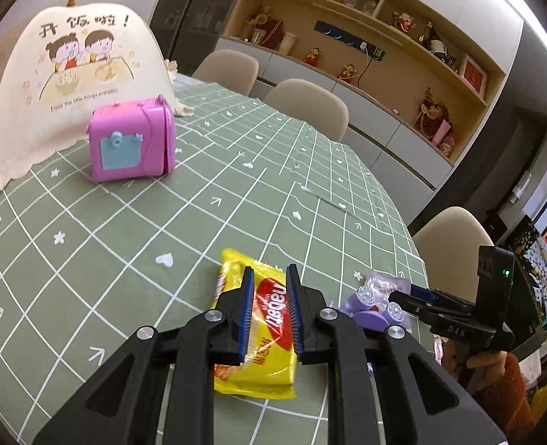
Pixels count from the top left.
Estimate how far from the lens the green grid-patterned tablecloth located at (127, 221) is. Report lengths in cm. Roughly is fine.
18 cm
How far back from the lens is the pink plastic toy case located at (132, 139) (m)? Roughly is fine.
0.17 m
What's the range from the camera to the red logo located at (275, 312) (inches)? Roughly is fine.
6 in
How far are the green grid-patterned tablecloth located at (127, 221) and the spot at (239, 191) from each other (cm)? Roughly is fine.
14 cm
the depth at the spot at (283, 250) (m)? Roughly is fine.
0.24 m
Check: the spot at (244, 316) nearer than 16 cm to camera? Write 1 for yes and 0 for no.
1
